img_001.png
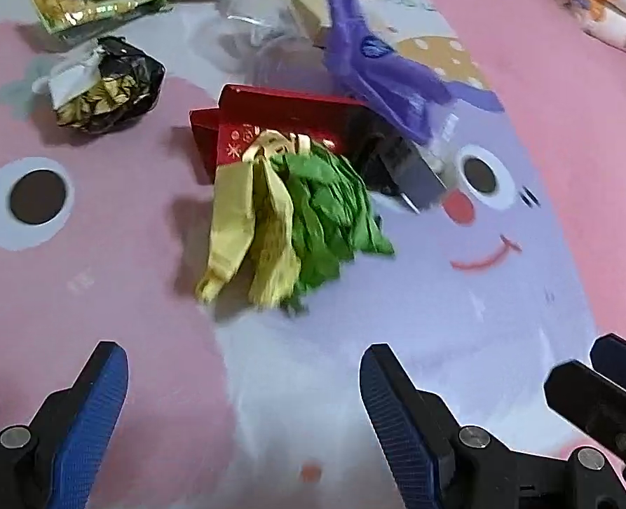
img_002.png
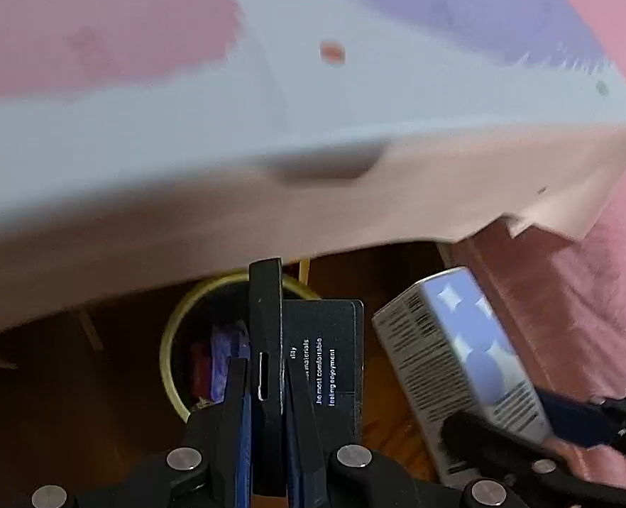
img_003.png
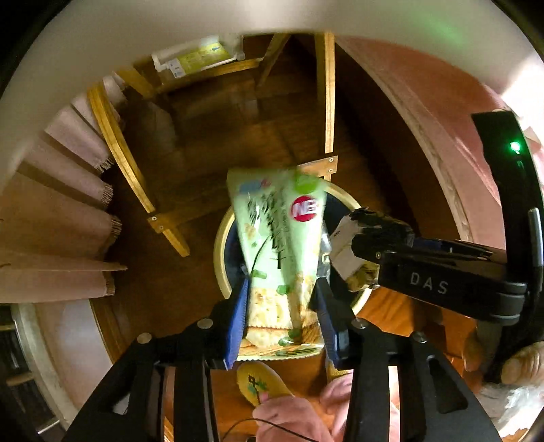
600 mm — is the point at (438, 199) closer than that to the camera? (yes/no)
yes
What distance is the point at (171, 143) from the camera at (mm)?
around 570 mm
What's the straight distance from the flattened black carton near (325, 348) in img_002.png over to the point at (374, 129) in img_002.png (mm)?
around 112 mm
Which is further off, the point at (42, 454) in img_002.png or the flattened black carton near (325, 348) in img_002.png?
the point at (42, 454) in img_002.png
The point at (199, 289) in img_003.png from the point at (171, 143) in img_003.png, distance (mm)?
around 458 mm
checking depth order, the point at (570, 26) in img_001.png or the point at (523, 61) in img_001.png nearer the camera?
the point at (523, 61) in img_001.png
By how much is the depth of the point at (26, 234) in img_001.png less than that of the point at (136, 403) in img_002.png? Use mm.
469 mm
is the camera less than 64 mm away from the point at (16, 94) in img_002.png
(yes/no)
no
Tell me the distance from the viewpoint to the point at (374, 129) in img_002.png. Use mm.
around 198 mm
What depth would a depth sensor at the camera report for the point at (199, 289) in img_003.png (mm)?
around 499 mm
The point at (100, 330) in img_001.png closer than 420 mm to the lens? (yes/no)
yes
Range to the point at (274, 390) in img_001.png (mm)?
around 245 mm
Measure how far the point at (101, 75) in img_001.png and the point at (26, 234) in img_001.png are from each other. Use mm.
around 116 mm
